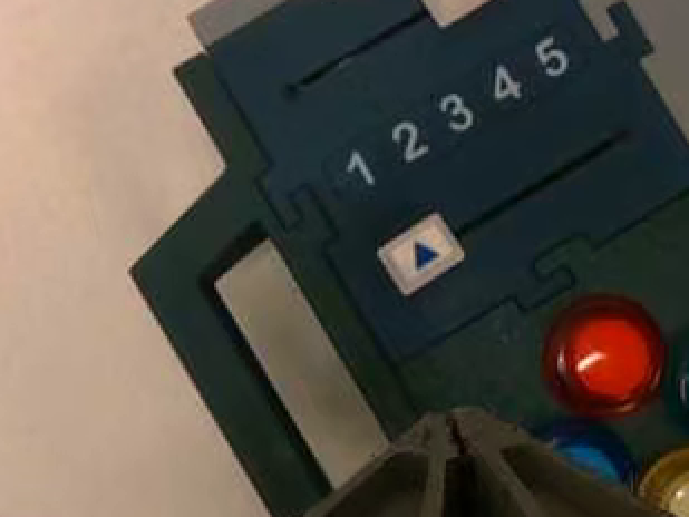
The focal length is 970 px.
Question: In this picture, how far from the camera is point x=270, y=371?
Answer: 12.4 in

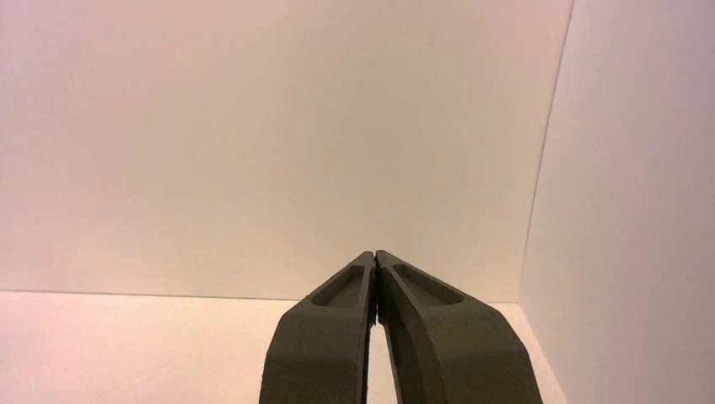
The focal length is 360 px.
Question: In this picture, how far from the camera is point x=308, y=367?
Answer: 2.7 in

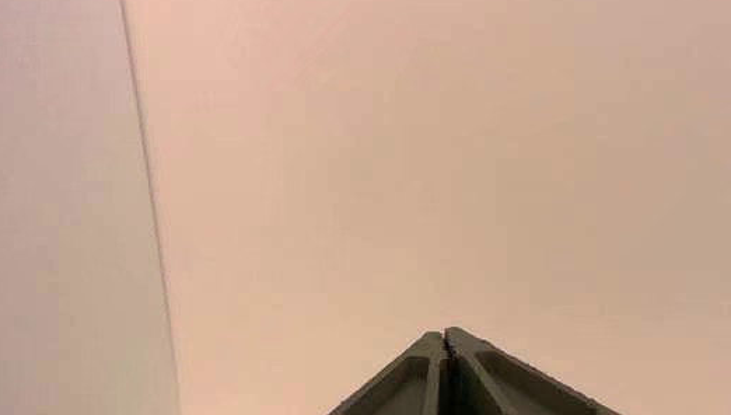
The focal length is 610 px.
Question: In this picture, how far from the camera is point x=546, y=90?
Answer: 19.7 in

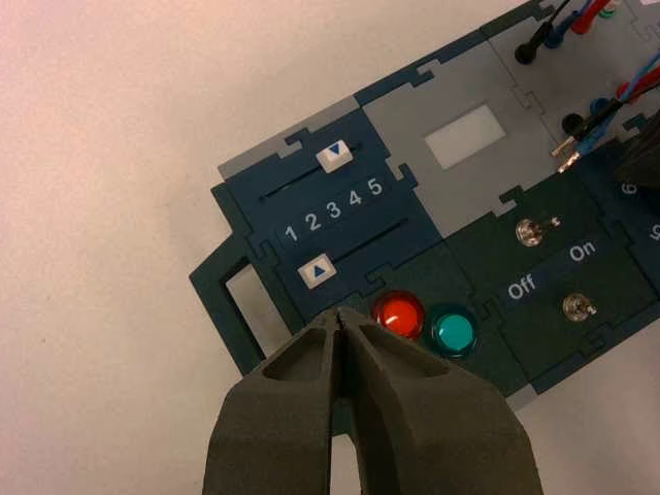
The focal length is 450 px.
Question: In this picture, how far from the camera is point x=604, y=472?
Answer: 14.1 in

